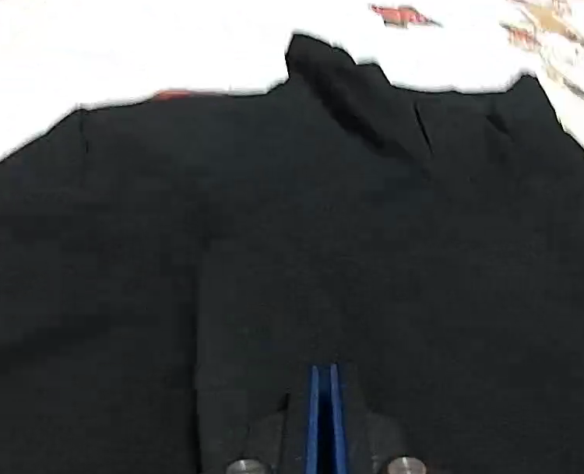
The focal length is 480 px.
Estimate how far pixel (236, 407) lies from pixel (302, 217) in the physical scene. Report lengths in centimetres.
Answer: I'd say 9.8 centimetres.
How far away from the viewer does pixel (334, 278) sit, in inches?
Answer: 7.2 inches or so.
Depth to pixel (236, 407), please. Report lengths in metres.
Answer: I'd say 0.131 metres.
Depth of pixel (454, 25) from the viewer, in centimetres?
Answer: Roughly 61.4 centimetres.
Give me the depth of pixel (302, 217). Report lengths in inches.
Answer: It's roughly 8.2 inches from the lens.
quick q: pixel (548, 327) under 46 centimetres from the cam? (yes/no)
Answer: Yes.
